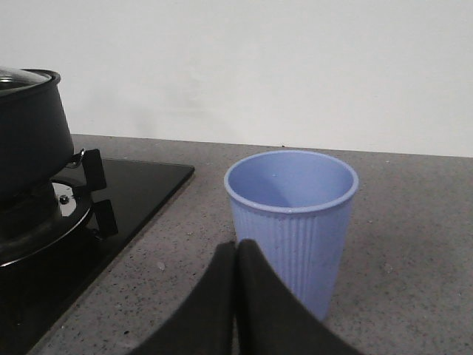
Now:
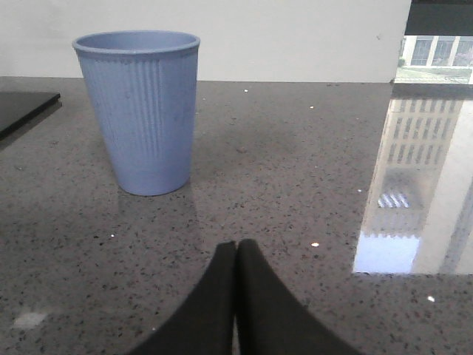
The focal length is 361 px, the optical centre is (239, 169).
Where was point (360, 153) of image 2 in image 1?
out of view
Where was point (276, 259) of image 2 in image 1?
out of view
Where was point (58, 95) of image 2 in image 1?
[192, 169]
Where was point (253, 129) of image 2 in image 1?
[396, 232]
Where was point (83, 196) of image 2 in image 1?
hidden
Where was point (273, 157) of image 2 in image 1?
[428, 287]
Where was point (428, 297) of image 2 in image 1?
out of view
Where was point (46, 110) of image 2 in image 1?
[182, 186]
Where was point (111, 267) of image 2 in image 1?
out of view
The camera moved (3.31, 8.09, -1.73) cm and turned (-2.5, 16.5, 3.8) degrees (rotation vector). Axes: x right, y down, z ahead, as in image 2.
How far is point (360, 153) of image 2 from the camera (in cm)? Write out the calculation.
Same point in image 1: out of view, so can't triangulate
Depth by eye ≈ 34.2 cm
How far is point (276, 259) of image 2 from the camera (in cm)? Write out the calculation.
Same point in image 1: out of view, so can't triangulate
Depth by eye ≈ 21.4 cm
